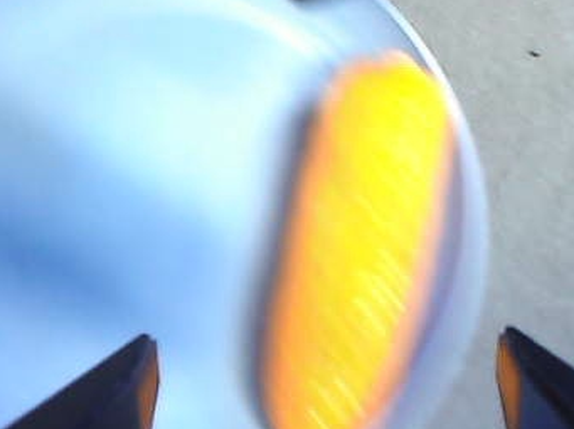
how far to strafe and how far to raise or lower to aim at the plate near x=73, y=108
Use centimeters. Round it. 9 cm to the left, 0 cm up.
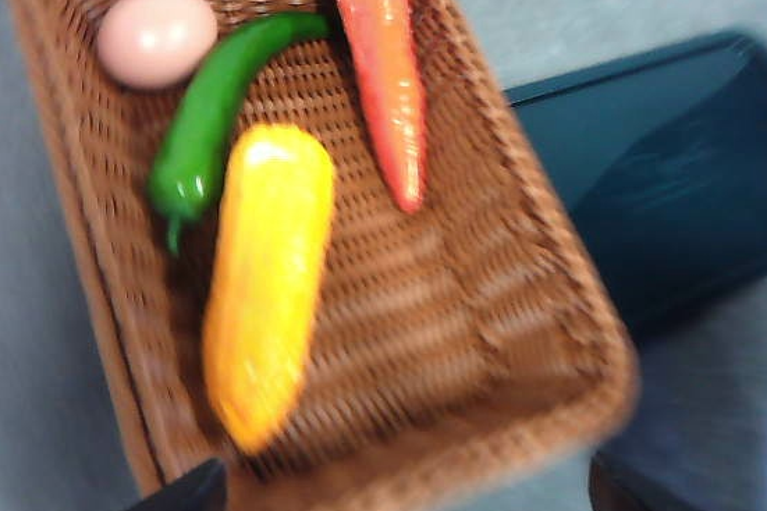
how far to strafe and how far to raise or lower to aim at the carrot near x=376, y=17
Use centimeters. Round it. 2 cm to the left, 10 cm up.
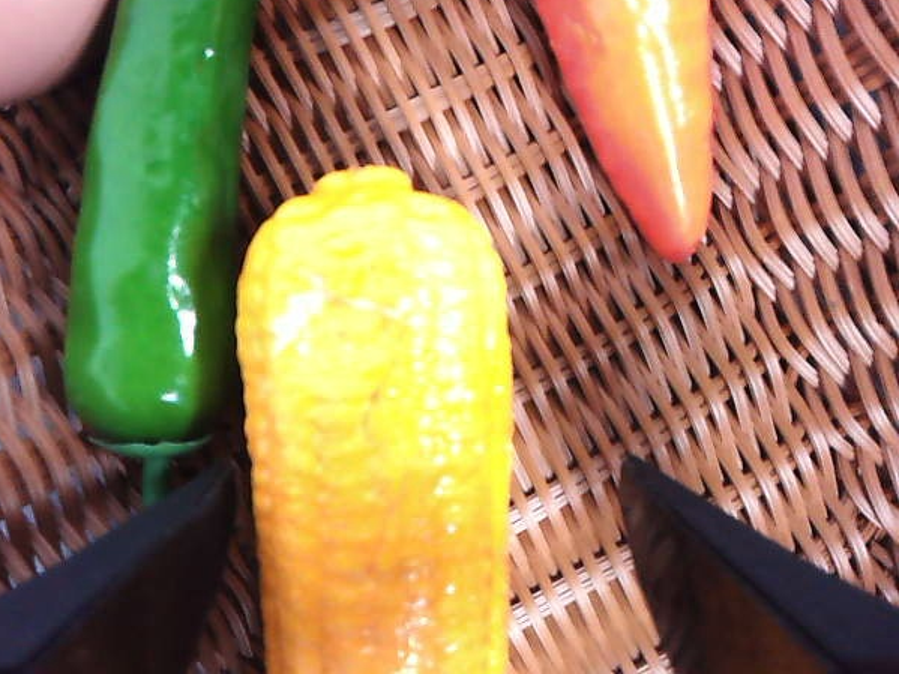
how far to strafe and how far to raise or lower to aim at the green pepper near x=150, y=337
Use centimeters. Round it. 5 cm to the left, 2 cm up.
